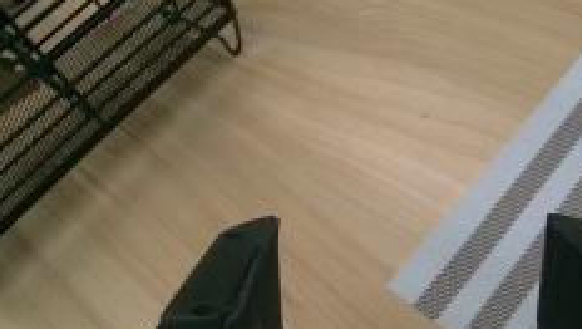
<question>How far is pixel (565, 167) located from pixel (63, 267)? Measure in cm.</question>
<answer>Just about 24.4 cm.</answer>
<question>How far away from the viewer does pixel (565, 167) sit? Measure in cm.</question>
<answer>22.7 cm or so.</answer>
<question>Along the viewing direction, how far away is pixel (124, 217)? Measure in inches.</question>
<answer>It's roughly 11.4 in from the lens.</answer>
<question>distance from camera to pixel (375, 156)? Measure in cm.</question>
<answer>26.3 cm.</answer>
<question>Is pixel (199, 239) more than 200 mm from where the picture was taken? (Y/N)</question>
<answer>Y</answer>
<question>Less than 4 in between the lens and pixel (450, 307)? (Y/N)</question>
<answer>N</answer>
